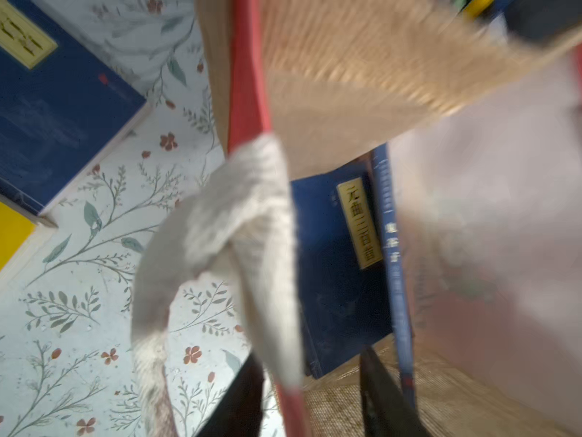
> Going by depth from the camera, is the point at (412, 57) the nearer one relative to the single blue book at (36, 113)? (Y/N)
Y
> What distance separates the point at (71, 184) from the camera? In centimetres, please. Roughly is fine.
About 24 cm
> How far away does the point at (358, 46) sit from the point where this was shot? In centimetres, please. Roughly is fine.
About 6 cm
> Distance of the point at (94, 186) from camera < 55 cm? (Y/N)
Y
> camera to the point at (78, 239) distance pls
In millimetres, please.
About 235 mm
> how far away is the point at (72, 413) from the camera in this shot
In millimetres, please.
About 227 mm
